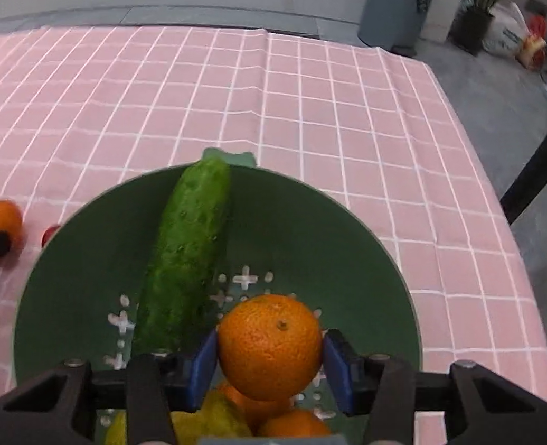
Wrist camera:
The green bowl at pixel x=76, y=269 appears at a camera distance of 8 in.
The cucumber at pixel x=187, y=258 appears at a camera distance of 8 in.
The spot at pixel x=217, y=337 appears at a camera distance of 5 in.
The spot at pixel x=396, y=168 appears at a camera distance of 14 in.
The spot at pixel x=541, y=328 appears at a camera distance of 11 in.
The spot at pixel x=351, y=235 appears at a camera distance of 8 in.
